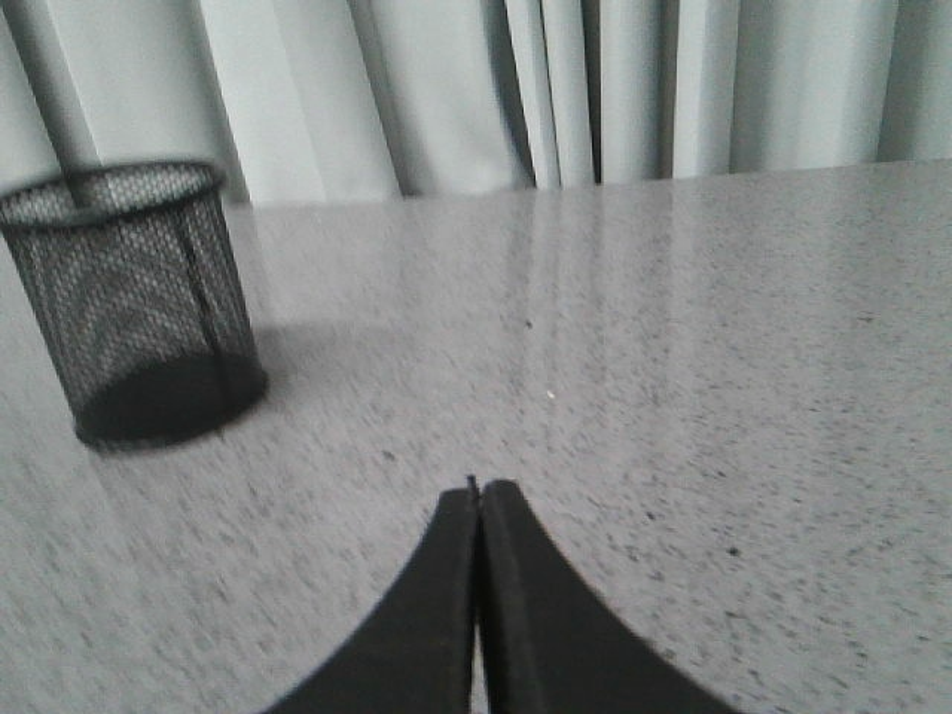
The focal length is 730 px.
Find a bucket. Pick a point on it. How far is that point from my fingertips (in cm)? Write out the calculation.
Where the fingertips would meet: pixel (485, 539), depth ≈ 11.7 cm
Bucket: pixel (134, 298), depth ≈ 27.1 cm
Forward = object depth - fingertip depth = 27.1 - 11.7 = 15.4 cm
Right of the fingertips ≈ -12.9 cm
Down from the fingertips ≈ -4.8 cm
Total distance = sqrt(forward^2 + right^2 + down^2) = sqrt(15.4^2 + (-12.9)^2 + (-4.8)^2) = 20.7 cm
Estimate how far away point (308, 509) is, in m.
0.253
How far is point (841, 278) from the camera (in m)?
0.383
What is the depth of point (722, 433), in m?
0.271
